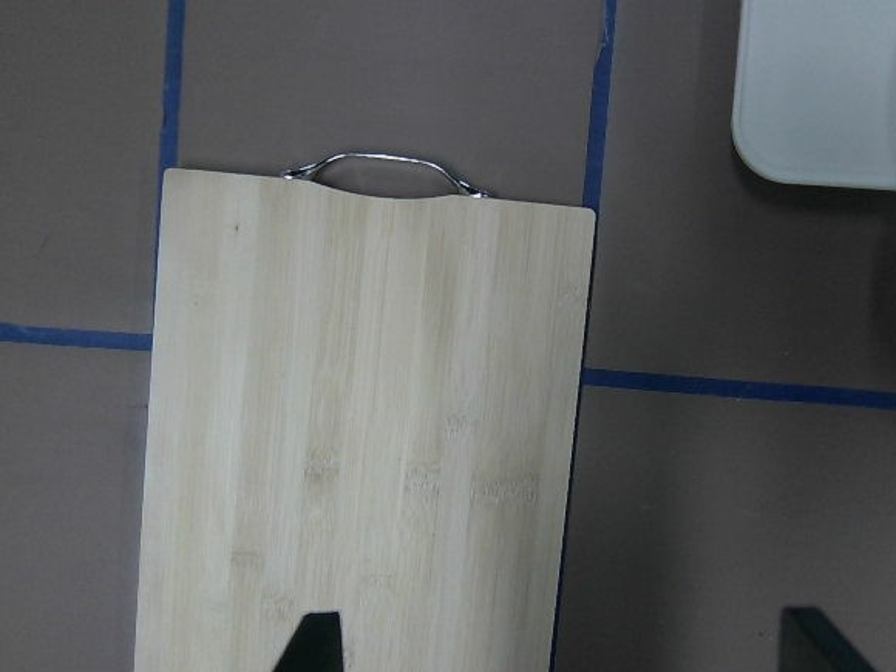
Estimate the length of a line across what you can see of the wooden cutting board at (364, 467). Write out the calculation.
Actual span: about 24.1 cm
Edges: (145, 454), (568, 480)
Span in pixels = sqrt((568 - 145)^2 + (480 - 454)^2) = 424 px
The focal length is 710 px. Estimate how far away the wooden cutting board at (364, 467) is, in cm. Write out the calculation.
Depth = focal length * actual span / span in pixels = 710 * 24.1 / 424 = 40.4 cm
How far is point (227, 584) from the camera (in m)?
0.411
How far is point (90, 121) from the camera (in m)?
0.399
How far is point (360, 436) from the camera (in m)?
0.404
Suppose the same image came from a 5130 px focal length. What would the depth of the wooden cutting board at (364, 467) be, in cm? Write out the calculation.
Depth = focal length * actual span / span in pixels = 5130 * 24.1 / 424 = 291.6 cm
